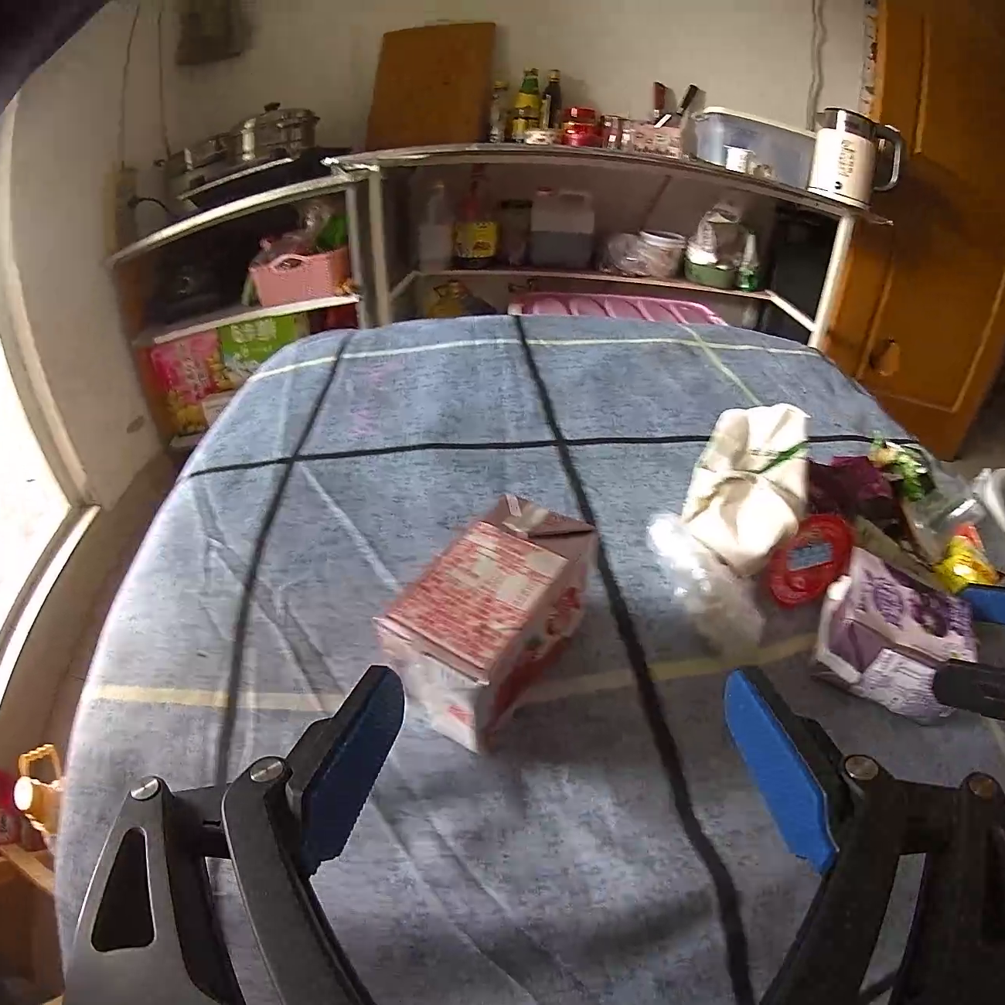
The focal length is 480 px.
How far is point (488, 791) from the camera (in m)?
0.14
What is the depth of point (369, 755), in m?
0.09
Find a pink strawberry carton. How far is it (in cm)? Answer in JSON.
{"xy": [488, 615], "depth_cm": 12.9}
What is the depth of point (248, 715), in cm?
14.3
